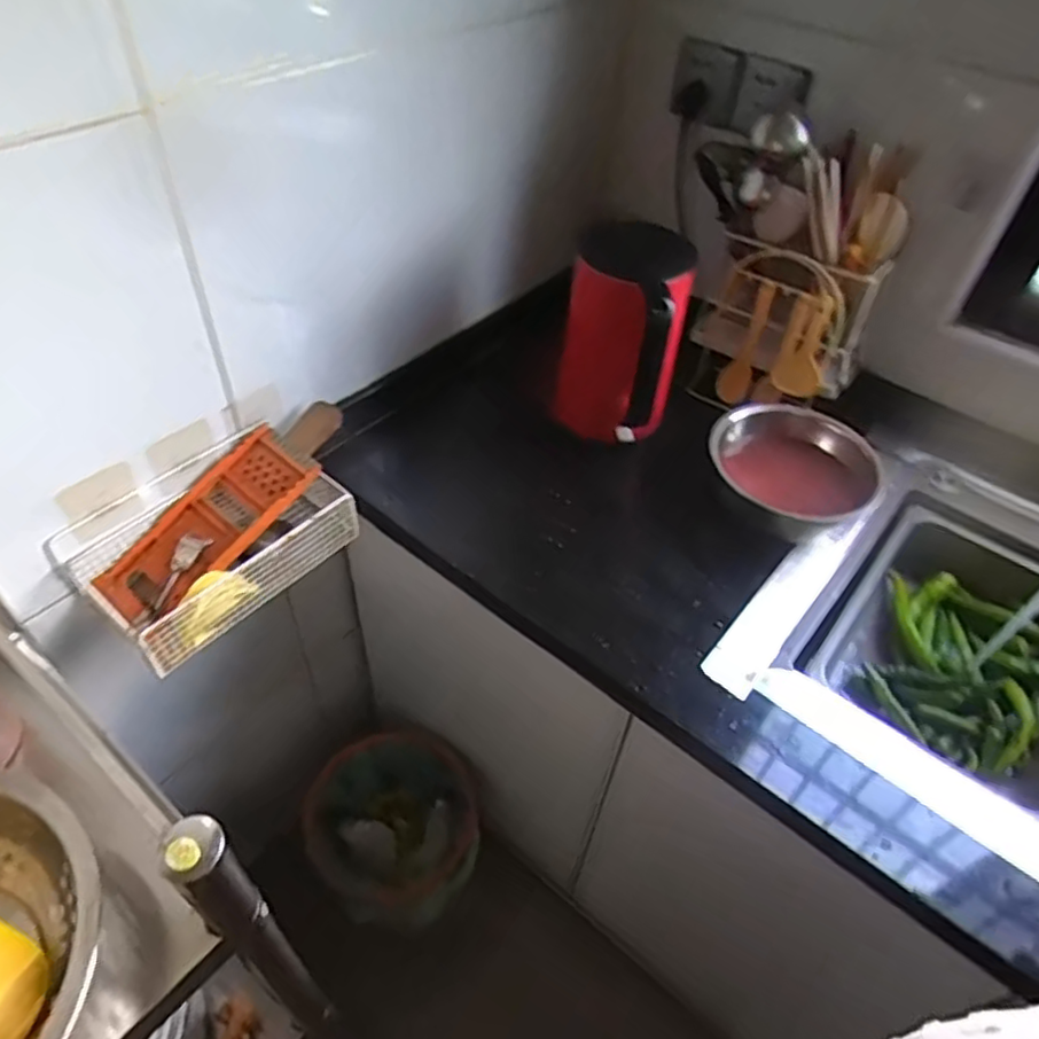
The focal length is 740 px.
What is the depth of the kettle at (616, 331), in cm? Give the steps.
Opposite edges: (644, 221), (602, 441)
Actual span ≈ 25.5 cm
Span in pixels = √((644 - 602)² + (441 - 221)²) = 224 px
Distance = focal length · actual span / span in pixels = 740 · 25.5 / 224 = 84.2 cm
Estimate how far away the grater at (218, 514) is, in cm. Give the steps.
Opposite edges: (120, 616), (288, 451)
Actual span ≈ 24.7 cm
Span in pixels = √((288 - 120)² + (616 - 451)²) = 235 px
Distance = focal length · actual span / span in pixels = 740 · 24.7 / 235 = 77.8 cm
